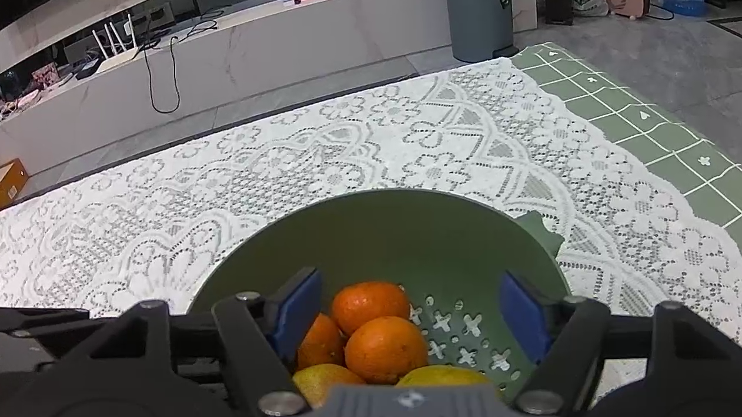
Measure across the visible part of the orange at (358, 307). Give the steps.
Physical span ≈ 4.6 cm
Opposite edges: (332, 316), (404, 294)
Span in pixels = √((404 − 332)² + (316 − 294)²) = 75 px
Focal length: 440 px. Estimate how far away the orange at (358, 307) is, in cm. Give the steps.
Depth = focal length × physical span ÷ span in pixels = 440 × 4.6 ÷ 75 = 27.0 cm
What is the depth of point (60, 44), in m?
1.525
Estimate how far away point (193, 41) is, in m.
1.487
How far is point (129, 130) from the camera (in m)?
1.573
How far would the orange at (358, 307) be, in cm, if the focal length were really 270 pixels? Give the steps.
Depth = focal length × physical span ÷ span in pixels = 270 × 4.6 ÷ 75 = 16.6 cm
